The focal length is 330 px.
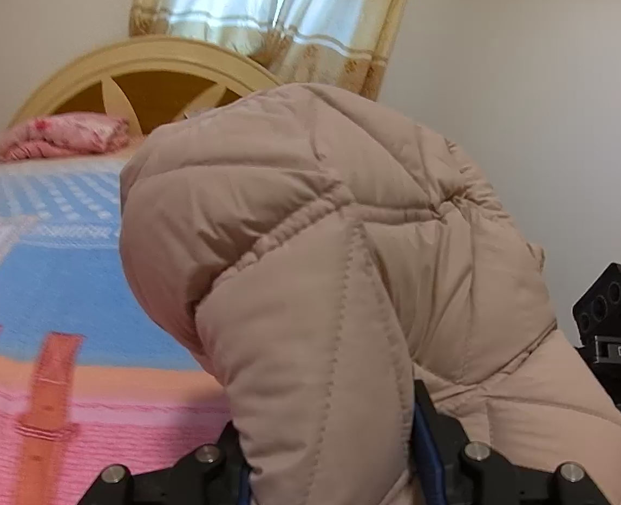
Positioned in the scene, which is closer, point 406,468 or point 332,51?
point 406,468

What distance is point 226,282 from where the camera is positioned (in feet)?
0.29

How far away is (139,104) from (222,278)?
1731 millimetres

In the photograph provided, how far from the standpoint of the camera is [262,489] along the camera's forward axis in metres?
0.07

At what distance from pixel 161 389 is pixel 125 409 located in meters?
0.04

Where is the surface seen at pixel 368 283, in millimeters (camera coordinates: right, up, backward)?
(17, -9, -93)

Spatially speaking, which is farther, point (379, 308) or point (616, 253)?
point (616, 253)

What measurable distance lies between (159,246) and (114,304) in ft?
1.19

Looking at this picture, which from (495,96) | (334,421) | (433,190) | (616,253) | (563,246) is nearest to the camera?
(334,421)

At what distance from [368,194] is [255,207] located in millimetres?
38

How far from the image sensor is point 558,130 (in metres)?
1.06

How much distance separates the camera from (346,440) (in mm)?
73

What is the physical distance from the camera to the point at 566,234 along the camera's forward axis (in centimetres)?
104.1

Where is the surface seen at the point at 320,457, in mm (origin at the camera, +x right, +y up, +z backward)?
(2, -49, -69)

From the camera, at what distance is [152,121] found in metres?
1.46

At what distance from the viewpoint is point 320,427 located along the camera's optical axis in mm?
72

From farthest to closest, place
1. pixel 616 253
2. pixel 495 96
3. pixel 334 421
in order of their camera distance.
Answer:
pixel 495 96 > pixel 616 253 > pixel 334 421

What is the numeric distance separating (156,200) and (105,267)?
17.37 inches

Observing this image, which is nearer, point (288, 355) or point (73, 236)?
point (288, 355)

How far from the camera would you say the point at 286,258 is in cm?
9.0

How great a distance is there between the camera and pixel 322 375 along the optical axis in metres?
0.08

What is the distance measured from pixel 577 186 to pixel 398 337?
4.567 feet

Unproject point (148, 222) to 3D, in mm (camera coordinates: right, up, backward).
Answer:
(-52, 11, -98)
